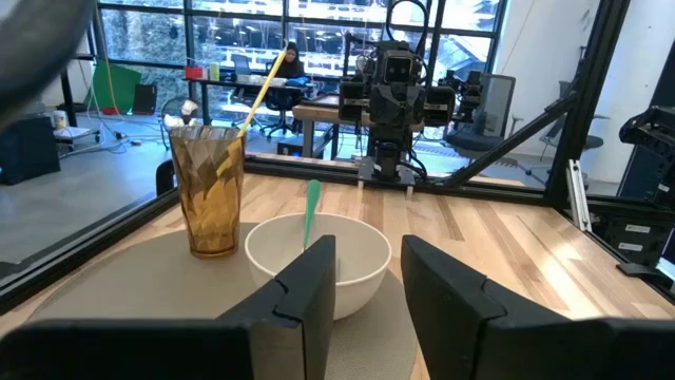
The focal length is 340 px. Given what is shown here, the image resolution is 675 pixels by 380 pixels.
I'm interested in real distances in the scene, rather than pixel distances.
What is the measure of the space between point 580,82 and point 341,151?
268.6 centimetres

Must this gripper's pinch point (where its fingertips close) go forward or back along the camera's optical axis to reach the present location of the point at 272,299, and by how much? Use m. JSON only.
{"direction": "back", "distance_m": 0.045}

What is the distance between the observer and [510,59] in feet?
12.917

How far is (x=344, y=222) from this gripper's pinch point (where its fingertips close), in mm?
311

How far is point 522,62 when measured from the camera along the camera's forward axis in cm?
390.8

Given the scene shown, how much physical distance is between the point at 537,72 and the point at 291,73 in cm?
280.4

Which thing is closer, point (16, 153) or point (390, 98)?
point (390, 98)

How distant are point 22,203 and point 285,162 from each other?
2.603 metres

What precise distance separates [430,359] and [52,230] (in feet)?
8.819

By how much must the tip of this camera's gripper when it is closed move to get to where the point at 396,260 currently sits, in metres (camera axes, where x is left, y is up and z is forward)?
(-0.069, -0.075, 0.369)

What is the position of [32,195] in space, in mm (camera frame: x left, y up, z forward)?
(2273, -19, 2497)

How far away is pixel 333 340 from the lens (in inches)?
12.97

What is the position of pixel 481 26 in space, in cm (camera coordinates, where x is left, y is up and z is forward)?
(-169.9, 199.2, 406.0)

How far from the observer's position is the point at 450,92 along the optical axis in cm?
56.2

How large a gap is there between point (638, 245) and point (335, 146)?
2306mm

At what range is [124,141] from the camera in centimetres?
381.5

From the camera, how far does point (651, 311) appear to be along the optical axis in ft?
1.351

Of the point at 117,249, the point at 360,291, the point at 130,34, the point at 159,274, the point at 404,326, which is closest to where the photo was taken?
the point at 360,291

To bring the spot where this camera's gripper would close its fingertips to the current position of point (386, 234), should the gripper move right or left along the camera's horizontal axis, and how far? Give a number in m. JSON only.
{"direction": "right", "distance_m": 0.065}

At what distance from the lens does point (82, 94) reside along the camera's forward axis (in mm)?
4304

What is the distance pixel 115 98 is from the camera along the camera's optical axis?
4.438 metres

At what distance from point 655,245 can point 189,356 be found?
98.4 cm

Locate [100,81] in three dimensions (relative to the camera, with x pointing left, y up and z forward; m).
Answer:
(3.076, 1.434, 4.350)

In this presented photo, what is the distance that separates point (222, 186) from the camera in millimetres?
411

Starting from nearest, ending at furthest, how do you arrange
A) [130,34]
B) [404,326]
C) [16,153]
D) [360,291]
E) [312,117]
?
1. [360,291]
2. [404,326]
3. [312,117]
4. [16,153]
5. [130,34]

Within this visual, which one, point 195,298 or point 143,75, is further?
point 143,75

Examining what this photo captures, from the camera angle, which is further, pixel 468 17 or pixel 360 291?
pixel 468 17
